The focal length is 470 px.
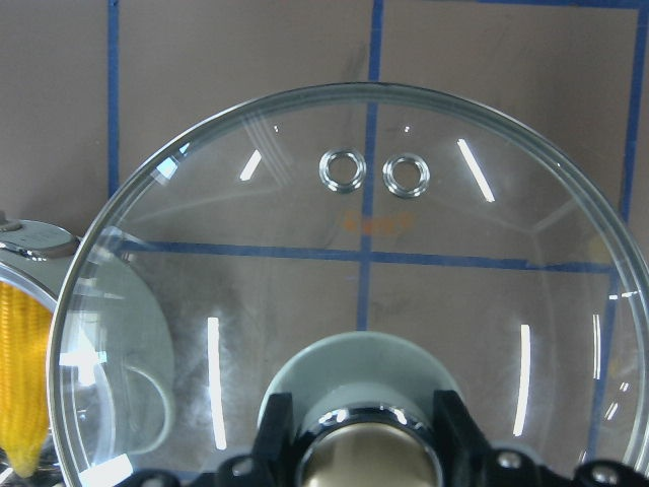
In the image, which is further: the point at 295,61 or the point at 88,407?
the point at 295,61

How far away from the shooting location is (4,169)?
1.474 ft

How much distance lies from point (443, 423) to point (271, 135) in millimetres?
120

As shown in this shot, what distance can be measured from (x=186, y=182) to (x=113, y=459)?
12.1cm

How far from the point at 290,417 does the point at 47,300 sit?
0.263m

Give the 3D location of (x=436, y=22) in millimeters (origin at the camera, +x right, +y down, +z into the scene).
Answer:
(95, -195, 420)

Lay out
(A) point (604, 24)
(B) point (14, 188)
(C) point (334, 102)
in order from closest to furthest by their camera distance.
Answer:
(C) point (334, 102)
(A) point (604, 24)
(B) point (14, 188)

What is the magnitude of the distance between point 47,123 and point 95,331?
0.341m

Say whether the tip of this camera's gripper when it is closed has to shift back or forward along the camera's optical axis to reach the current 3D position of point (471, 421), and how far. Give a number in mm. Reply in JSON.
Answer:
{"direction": "back", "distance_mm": 28}

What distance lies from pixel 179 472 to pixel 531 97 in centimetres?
40.3

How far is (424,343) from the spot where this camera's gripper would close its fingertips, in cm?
31.8

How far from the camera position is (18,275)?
1.065ft

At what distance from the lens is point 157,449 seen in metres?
0.212

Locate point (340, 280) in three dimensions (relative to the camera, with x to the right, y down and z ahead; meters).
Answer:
(0.009, 0.037, 0.430)

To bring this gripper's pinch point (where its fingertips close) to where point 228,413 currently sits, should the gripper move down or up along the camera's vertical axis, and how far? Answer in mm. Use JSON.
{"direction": "down", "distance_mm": 32}

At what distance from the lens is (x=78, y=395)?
0.187 meters

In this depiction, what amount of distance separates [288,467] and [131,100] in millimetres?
403

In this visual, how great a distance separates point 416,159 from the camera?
0.216 meters

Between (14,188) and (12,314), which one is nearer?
(12,314)

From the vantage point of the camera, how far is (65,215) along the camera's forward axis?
1.483ft

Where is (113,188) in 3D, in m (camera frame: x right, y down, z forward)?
(-0.208, -0.050, 0.448)

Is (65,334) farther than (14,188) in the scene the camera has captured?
No

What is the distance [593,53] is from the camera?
0.418 m

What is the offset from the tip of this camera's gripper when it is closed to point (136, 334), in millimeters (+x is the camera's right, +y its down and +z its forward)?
(-96, -19, 45)

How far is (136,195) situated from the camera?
17.4 centimetres

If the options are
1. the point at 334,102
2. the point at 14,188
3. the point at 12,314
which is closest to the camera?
the point at 334,102

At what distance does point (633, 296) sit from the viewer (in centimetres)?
18.1
